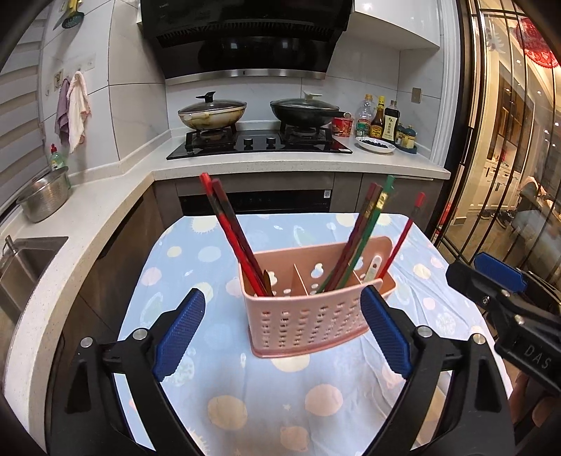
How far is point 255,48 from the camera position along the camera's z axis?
2.582ft

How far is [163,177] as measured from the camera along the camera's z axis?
671mm

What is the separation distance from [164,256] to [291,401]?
14.10 inches

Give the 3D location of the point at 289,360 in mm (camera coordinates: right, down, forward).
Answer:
(11, 179, 254)

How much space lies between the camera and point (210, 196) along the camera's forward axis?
181 millimetres

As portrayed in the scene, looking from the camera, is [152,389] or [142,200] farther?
[142,200]

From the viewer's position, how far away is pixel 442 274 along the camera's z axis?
0.378 m

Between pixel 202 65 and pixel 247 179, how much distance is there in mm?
734

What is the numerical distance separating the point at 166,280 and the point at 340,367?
32.4 cm

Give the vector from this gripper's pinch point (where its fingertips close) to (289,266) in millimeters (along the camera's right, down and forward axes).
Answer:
(9, 9, 110)

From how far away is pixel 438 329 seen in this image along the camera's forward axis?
0.274 metres

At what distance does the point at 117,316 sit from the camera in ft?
1.337

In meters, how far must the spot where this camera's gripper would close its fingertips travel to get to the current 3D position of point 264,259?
0.098

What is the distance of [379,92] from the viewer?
108.0 centimetres

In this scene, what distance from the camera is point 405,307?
31.9cm

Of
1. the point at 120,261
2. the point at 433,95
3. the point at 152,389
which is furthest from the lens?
the point at 433,95

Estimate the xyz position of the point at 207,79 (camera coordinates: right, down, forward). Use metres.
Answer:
(-0.400, -0.799, 0.915)

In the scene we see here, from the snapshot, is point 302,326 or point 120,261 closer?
point 302,326

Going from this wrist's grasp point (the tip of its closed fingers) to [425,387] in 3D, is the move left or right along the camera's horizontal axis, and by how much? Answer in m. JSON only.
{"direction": "right", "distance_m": 0.047}

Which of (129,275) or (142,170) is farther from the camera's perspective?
(142,170)

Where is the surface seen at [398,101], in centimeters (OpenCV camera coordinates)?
(76.9, -82.7, 109.1)

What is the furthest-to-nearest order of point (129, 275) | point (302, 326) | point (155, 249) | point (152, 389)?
1. point (129, 275)
2. point (155, 249)
3. point (302, 326)
4. point (152, 389)

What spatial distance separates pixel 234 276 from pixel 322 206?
0.568 m

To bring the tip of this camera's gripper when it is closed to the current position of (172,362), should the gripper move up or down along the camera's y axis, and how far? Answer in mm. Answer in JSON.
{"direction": "down", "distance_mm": 22}

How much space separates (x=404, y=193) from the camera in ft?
2.808

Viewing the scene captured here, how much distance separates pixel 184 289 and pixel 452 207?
1176 millimetres

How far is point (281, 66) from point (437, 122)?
0.871 metres
